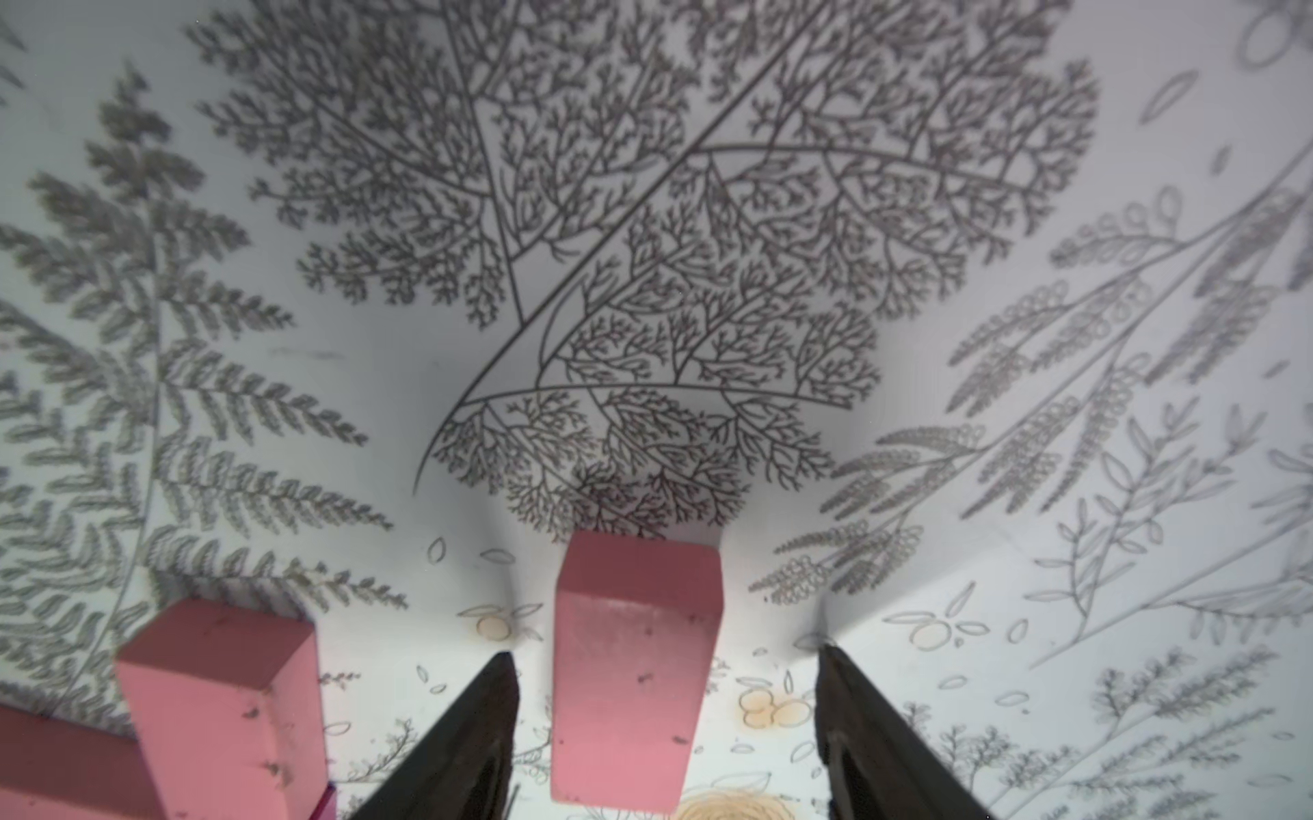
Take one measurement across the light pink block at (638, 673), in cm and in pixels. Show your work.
Physical span ≈ 2.8 cm
Opposite edges: (553, 664), (706, 681)
Span in pixels = sqrt((706 - 553)^2 + (681 - 664)^2) = 154 px
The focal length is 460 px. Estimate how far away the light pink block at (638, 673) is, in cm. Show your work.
Depth = focal length * physical span / span in pixels = 460 * 2.8 / 154 = 8.4 cm
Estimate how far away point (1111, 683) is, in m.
0.10
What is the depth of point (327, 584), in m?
0.10
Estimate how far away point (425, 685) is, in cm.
11.2
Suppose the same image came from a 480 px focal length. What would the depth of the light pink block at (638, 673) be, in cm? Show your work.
Depth = focal length * physical span / span in pixels = 480 * 2.8 / 154 = 8.7 cm
